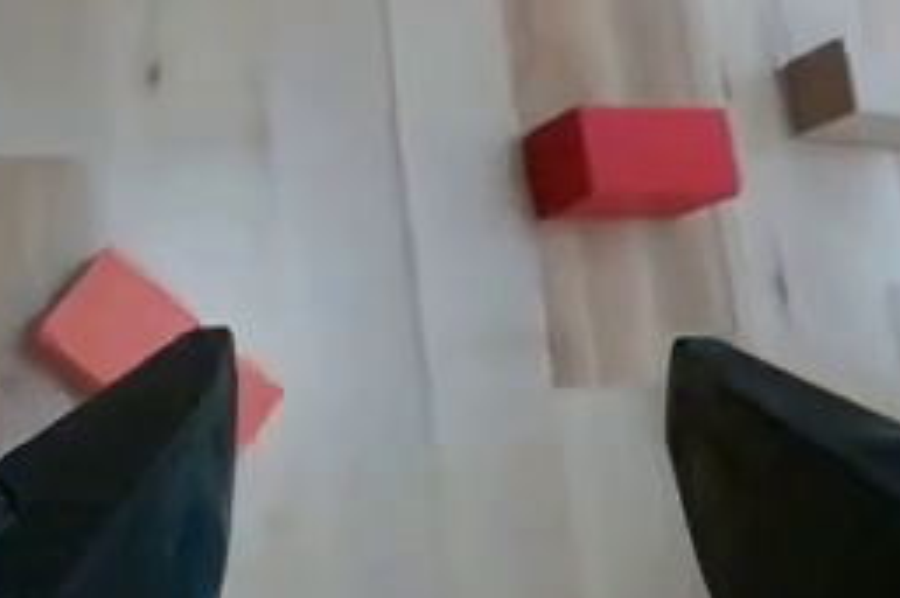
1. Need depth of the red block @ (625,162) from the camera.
Around 34.7 cm.
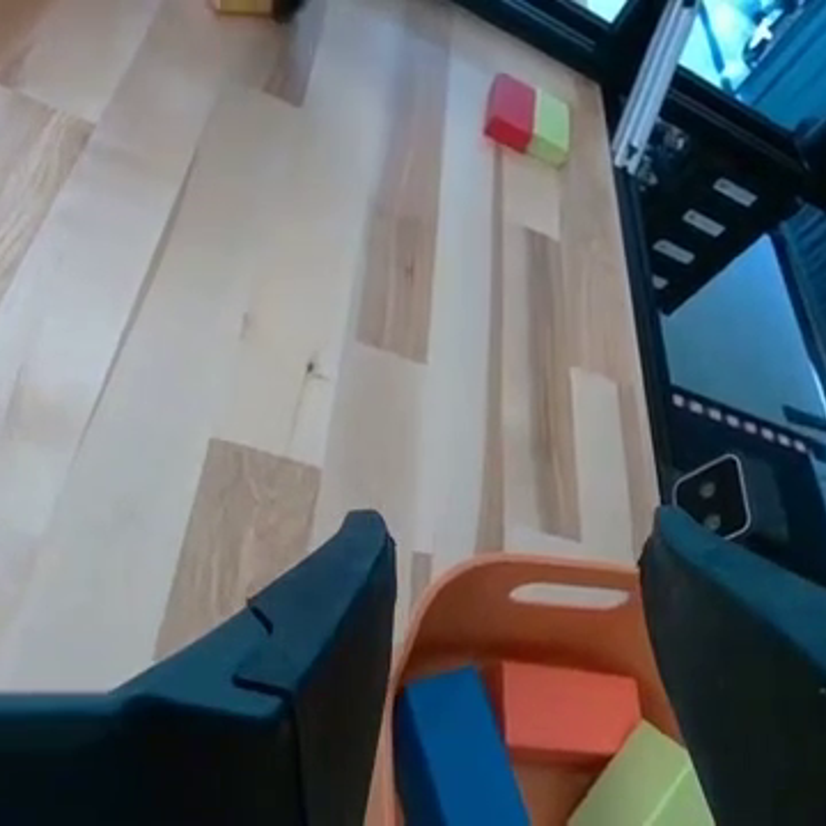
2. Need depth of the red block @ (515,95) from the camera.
Around 52.0 cm.
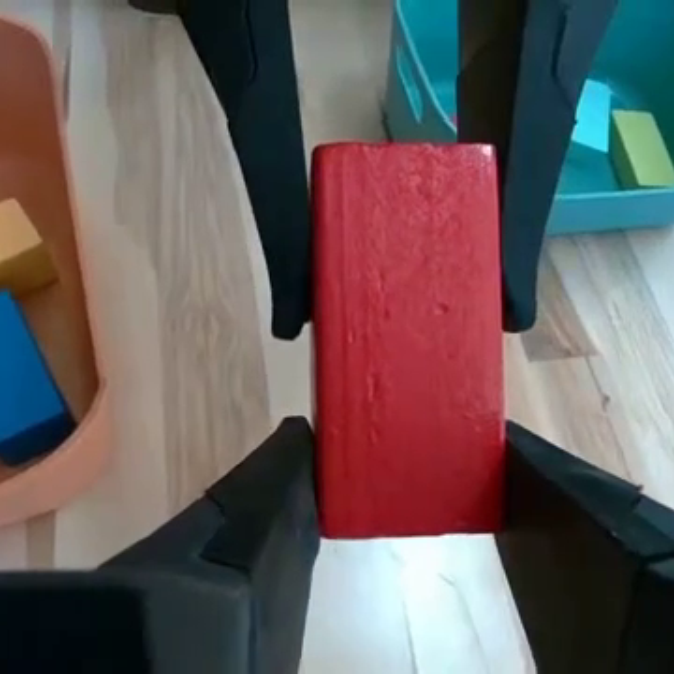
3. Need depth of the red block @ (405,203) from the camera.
Around 9.1 cm.
